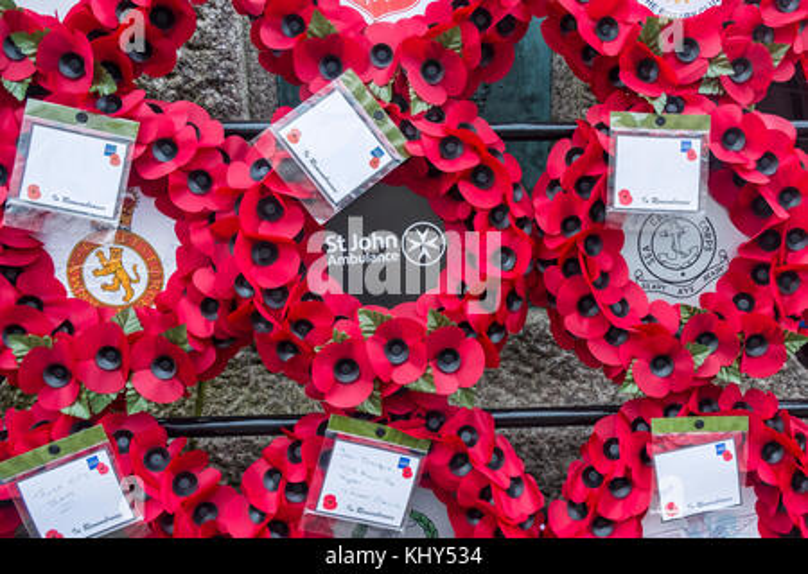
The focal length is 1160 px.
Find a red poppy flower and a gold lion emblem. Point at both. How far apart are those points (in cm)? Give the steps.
Red poppy flower: at (329, 60), depth ≈ 132.9 cm
Gold lion emblem: at (117, 273), depth ≈ 141.3 cm
Offset in the image plane ≈ 36.0 cm
Depth offset = 141.3 − 132.9 = 8.4 cm
Total distance = √(offset in the image plane² + depth offset²) = √(36.0² + 8.4²) = 37.0 cm
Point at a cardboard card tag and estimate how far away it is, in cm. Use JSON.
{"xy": [78, 499], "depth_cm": 130.3}
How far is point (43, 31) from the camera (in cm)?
129.6
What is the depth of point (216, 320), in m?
1.34
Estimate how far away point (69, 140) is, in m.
1.29
